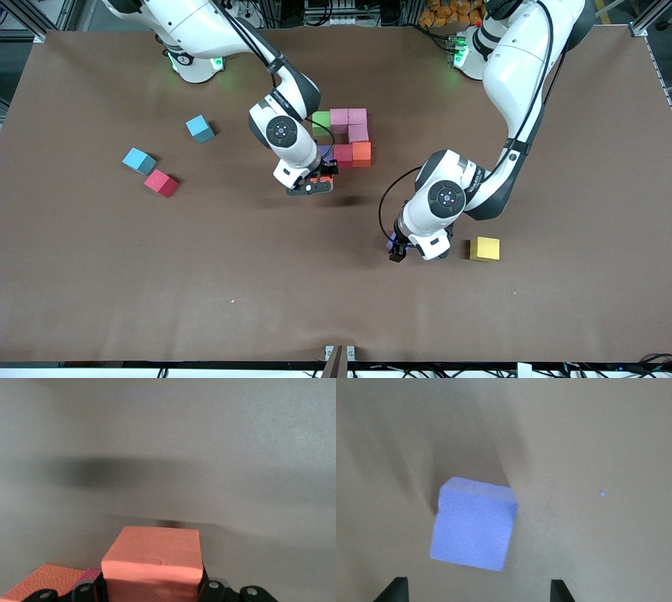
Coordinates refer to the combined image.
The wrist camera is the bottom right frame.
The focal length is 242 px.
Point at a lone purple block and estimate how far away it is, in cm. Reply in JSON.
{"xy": [474, 525], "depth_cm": 18.5}
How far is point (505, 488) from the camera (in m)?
0.231
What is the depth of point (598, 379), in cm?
21.4
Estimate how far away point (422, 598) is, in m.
0.270
